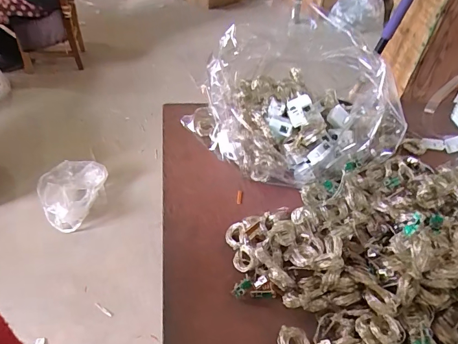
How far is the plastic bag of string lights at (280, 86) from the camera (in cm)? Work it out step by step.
Edge pixels: (181, 121), (406, 121)
Real size ~ 27.5 cm
Apparent size = 406 - 181 = 225 px
Focal length ~ 370 px
Depth = focal length * real size / apparent size = 370 * 27.5 / 225 = 45.2 cm
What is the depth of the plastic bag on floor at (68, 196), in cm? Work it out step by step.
Edge pixels: (72, 160), (72, 232)
Real size ~ 26.5 cm
Apparent size = 232 - 160 = 72 px
Depth = focal length * real size / apparent size = 370 * 26.5 / 72 = 136.2 cm
